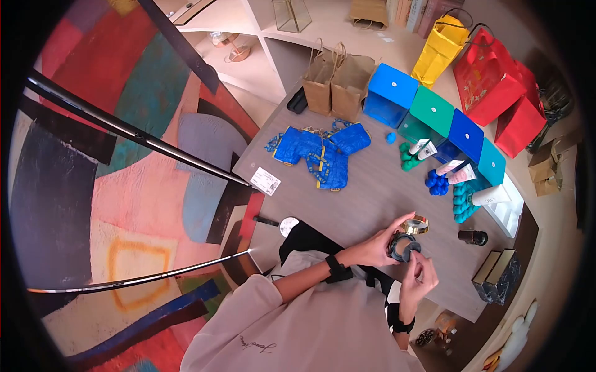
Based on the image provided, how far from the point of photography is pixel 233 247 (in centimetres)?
94.3

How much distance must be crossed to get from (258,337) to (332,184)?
377 millimetres

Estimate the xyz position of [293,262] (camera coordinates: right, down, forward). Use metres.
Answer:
(-0.017, 0.255, 0.596)

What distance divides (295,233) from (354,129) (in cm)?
44.9

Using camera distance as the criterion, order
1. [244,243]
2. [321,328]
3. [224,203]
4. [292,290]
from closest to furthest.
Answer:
[321,328]
[292,290]
[224,203]
[244,243]

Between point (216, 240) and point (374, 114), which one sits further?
point (216, 240)

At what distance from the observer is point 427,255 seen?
0.428 metres

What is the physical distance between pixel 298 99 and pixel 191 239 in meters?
0.627

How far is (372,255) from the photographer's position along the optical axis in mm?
395

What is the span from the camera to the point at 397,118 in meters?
0.480

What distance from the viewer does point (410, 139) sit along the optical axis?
47.3cm

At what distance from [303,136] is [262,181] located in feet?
0.557

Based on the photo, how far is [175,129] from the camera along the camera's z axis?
1.466ft

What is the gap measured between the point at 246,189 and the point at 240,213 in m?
0.131

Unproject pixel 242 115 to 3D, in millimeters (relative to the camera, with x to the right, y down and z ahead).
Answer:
(-299, -375, 939)

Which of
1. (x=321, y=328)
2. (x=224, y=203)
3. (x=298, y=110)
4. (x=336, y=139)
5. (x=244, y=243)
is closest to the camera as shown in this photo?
(x=321, y=328)

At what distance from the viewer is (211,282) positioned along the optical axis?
68.1cm

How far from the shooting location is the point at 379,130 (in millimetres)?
499

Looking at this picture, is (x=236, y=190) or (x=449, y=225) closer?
(x=449, y=225)

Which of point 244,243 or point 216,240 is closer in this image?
point 216,240

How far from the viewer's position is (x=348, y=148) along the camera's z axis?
0.472 meters

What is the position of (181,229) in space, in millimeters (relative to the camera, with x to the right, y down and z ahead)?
(-400, 151, 550)

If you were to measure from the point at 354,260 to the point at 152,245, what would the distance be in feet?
1.853
